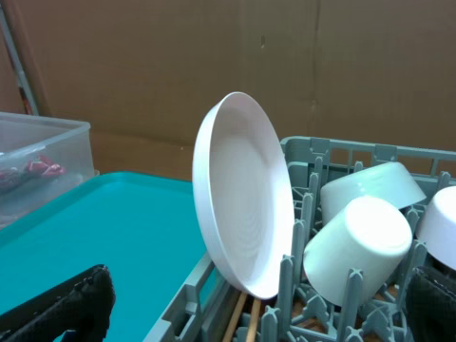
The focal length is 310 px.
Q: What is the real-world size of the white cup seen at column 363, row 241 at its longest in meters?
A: 0.101 m
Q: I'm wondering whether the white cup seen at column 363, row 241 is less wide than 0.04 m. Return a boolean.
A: false
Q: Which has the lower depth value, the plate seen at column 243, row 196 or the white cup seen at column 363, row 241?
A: the white cup
